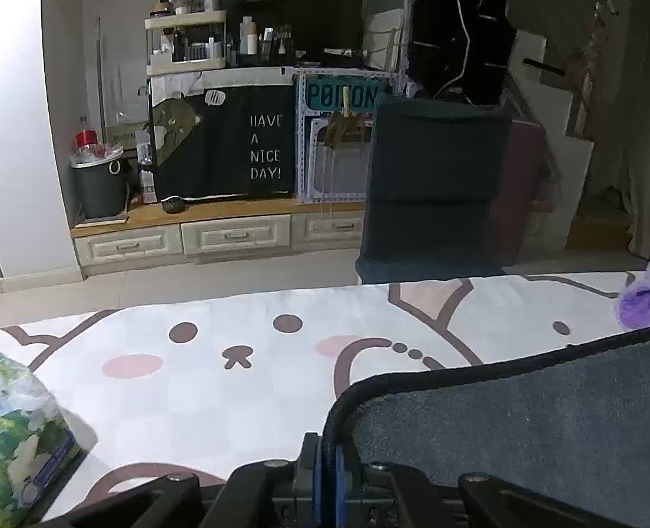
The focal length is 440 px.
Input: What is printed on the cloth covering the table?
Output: It has cartoon animal faces with brown outlines and pink cheeks on a white background.
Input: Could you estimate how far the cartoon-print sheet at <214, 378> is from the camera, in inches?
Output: 11.8 inches.
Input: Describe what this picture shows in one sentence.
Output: A black gripper and a dark grey cloth-like item are in front of a table with a white cartoon-print cover, with a dark-covered chair, a low cabinet with drawers and a shelf of bottles in the room behind.
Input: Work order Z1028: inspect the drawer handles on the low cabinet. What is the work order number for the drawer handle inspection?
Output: Z1028
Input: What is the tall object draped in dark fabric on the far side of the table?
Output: It looks like a chair with a dark cover over it.
